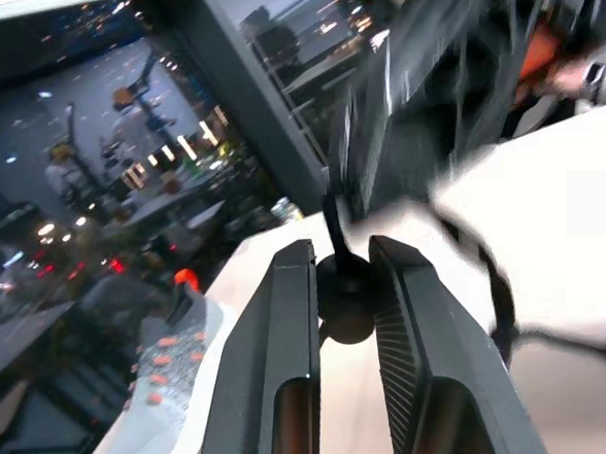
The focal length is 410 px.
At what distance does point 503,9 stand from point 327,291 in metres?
0.075

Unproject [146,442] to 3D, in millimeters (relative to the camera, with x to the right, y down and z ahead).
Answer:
(-154, 213, 400)

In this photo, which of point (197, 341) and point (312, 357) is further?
point (197, 341)

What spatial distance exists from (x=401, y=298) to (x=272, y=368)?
0.027m

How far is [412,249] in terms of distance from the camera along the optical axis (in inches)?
3.55

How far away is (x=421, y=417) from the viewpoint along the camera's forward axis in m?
0.064

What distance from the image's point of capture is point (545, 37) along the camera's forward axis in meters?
0.118

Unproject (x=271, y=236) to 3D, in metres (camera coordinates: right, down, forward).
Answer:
(-0.062, 0.019, 0.817)

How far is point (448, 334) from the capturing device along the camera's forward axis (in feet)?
0.218

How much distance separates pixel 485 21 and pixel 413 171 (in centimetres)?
3.8

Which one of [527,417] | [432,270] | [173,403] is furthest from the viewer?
[173,403]

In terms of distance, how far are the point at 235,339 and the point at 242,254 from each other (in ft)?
2.512

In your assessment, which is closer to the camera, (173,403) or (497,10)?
(497,10)

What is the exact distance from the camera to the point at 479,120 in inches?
3.47

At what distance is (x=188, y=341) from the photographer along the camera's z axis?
0.464 meters

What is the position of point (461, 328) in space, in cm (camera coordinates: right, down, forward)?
(2.6, 1.7, 6.7)

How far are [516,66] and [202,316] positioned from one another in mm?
459

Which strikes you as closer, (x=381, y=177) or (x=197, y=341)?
(x=381, y=177)

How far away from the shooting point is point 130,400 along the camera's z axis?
44.6 cm

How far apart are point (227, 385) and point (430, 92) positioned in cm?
6.8

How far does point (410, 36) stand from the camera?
8.2 centimetres

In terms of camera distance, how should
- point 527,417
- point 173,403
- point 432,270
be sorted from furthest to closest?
point 173,403 → point 432,270 → point 527,417

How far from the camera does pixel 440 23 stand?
0.084 m
